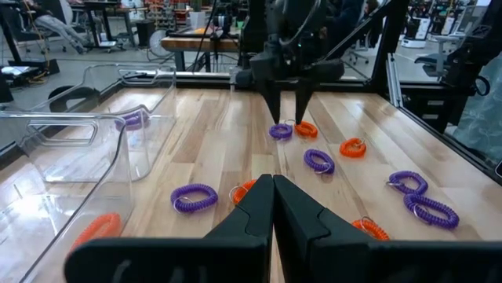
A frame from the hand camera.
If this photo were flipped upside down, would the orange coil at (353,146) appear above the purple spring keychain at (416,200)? no
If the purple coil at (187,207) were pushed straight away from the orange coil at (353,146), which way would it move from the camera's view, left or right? left
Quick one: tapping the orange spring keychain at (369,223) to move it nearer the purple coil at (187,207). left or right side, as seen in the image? right
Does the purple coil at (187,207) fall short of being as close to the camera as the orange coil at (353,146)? no
